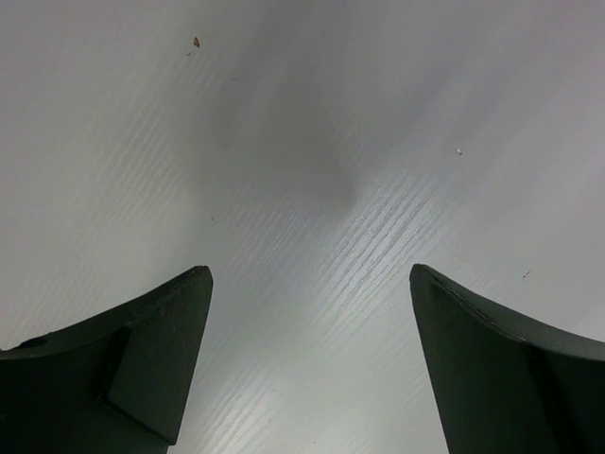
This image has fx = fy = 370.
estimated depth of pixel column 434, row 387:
12.2cm.
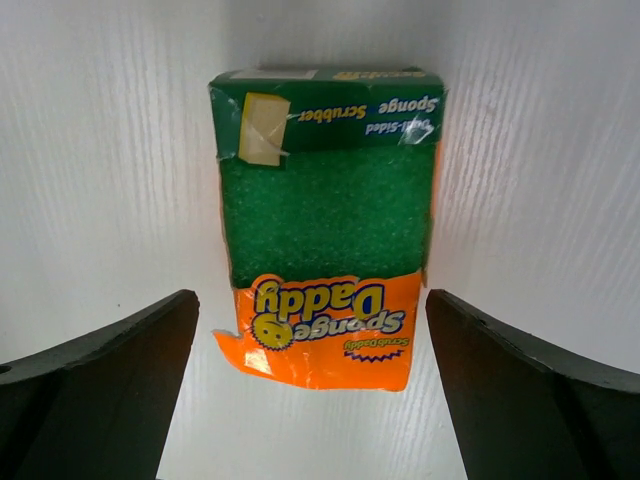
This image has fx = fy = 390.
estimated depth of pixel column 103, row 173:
18.3cm.
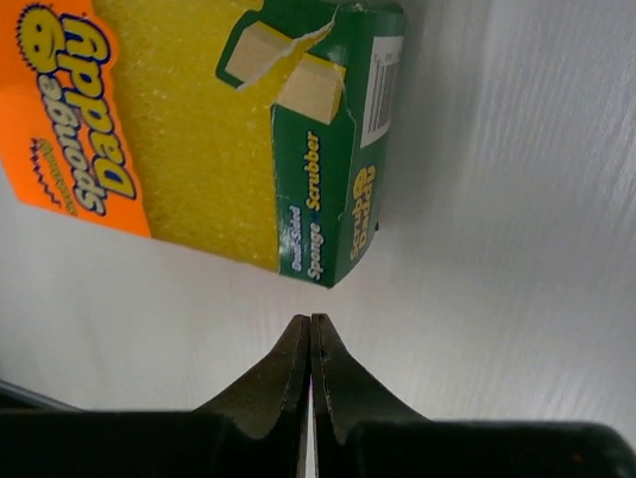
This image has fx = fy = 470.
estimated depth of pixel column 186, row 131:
12.5cm.
